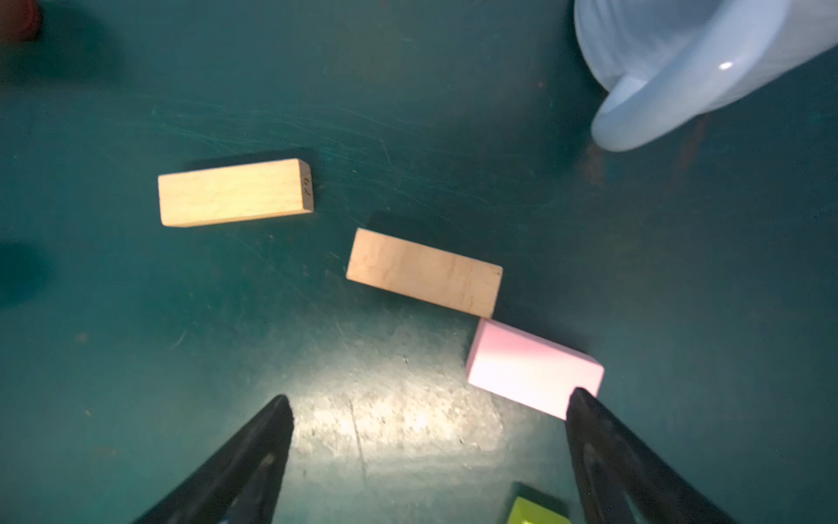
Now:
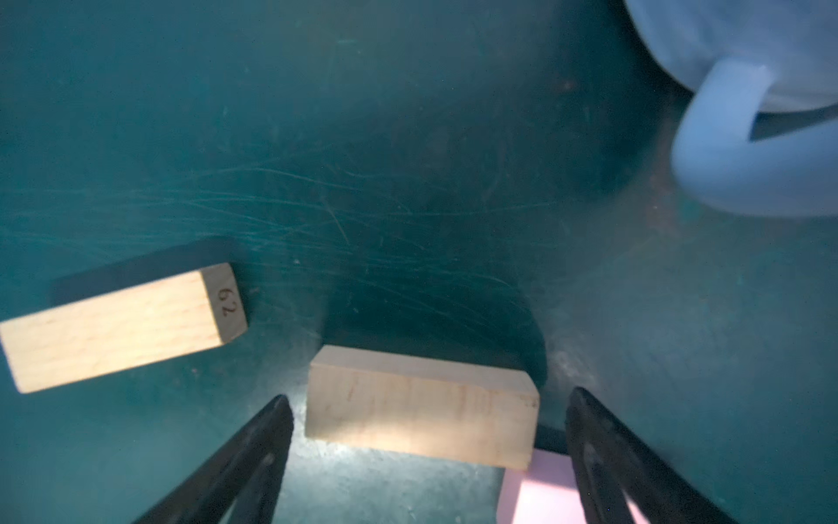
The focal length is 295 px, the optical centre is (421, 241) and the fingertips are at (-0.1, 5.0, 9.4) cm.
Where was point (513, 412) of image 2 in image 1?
[484, 277]
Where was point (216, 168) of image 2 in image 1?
[312, 104]
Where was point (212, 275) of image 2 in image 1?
[302, 166]
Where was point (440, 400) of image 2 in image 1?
[438, 263]
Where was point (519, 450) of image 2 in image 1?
[486, 303]
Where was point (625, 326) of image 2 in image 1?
[565, 241]
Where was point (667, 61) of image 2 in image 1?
[599, 77]
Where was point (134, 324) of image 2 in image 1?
[249, 187]
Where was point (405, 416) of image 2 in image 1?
[414, 271]
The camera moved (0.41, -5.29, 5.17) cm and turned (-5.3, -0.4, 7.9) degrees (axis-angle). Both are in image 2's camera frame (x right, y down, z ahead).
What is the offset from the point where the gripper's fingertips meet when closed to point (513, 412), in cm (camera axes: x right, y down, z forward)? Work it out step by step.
Match in image 1: (484, 277)
Lens distortion: small
Corrected for the turn = (484, 277) rotated by (5.3, 0.4, -7.9) degrees = (488, 241)
Shift in y = 241 - 412 = -171 px
Pixels from centre = 241 - 241 = 0 px
Depth = (focal length * move down - pixels from centre * move ahead) / shift = (295 * (-5.29) - 0 * 5.17) / (-171) = (-1560.55 - 0) / (-171) = -1560.55 / (-171) = 9.1 cm
Right of the camera ~ 2.8 cm
Down from the camera ~ 5.0 cm
Offset = (right, down, depth) - fingertips = (2.8, 5.0, 9.1) - (-0.1, 5.0, 9.4) = (2.9, 0.0, -0.3) cm
Between the fingers? maybe
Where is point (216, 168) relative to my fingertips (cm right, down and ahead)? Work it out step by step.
Match in image 1: (312, 104)
Lens distortion: small, but non-square pixels can throw off triangulation
Estimated depth ~ 10.6 cm
Right of the camera = (x - centre x) * depth / focal length = (216 - 421) * 10.6 / 295 = -7.4 cm
Down from the camera = (y - centre y) * depth / focal length = (168 - 241) * 10.6 / 295 = -2.6 cm
Offset = (right, down, depth) - fingertips = (-7.4, -2.6, 10.6) - (-0.1, 5.0, 9.4) = (-7.3, -7.6, 1.2) cm
Between the fingers? no
